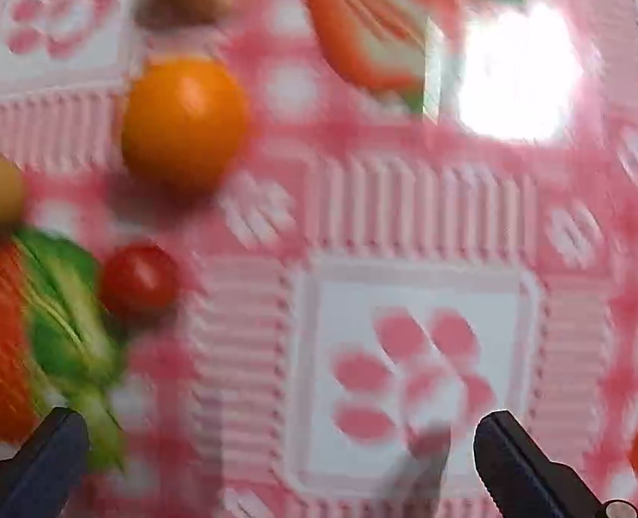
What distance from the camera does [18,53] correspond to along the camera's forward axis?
6.15 inches

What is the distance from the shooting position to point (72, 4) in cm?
15.6

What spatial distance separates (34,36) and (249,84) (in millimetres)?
102

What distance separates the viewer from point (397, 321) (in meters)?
0.157

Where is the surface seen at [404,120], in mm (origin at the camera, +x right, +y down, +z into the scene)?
(31, -49, 158)

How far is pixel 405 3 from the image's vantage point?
157 millimetres

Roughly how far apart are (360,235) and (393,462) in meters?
0.083

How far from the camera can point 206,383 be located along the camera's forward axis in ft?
0.513

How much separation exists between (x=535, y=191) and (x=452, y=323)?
0.191ft

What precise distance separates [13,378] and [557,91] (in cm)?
24.3

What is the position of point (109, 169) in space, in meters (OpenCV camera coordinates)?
(-0.076, -0.034, 0.156)

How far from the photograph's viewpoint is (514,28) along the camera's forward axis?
157 millimetres

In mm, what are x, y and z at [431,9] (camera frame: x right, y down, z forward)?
(45, -96, 157)

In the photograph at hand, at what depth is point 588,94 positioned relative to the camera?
0.158 meters

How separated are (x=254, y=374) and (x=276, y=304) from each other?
0.085ft

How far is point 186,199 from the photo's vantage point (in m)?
0.156

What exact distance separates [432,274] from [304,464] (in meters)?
0.082

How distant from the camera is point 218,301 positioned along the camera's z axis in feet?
0.512
